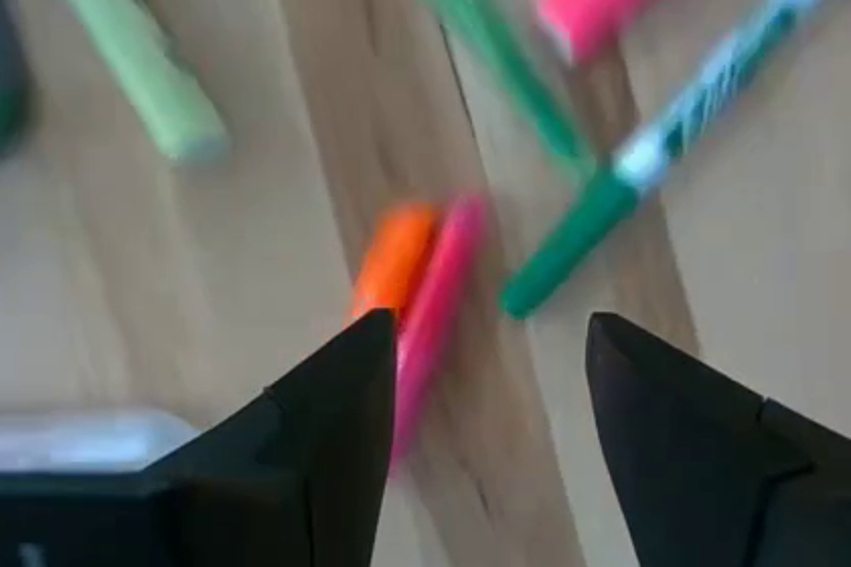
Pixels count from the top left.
Tell me whether the green-capped white marker near (714, 75) sits left of the fingers.
A) No
B) Yes
Answer: A
how far do the fingers have to go forward to get to the green-capped white marker near (714, 75)
A) 44 mm
B) 74 mm
Answer: B
What is the vertical displacement of the green-capped white marker near (714, 75) from the gripper axis in the gripper's own frame?
A) 36 mm up
B) 36 mm down
Answer: A
